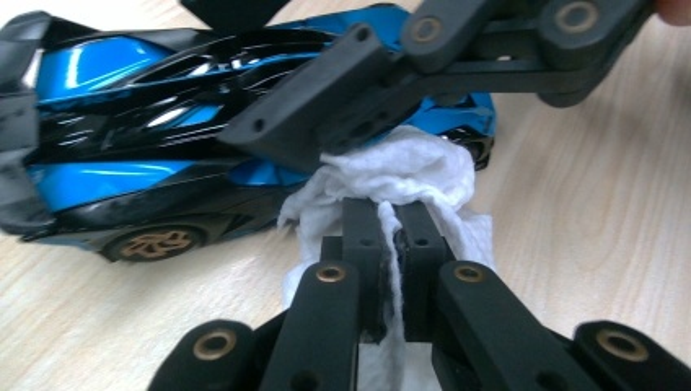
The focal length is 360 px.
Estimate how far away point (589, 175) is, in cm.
14.2
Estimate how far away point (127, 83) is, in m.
0.097
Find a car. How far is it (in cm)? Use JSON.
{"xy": [126, 184], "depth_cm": 8.4}
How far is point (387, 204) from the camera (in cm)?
8.3
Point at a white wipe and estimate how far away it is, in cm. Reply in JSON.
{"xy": [411, 168], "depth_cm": 8.5}
